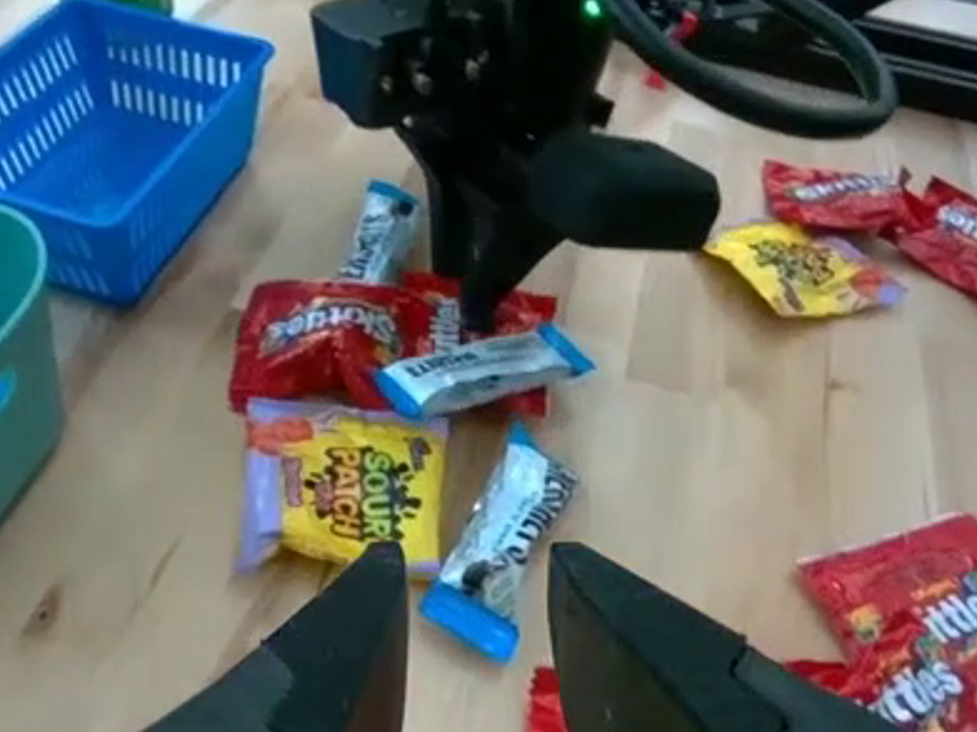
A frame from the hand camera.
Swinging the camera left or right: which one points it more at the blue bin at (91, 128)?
left
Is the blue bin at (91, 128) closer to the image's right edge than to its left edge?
no
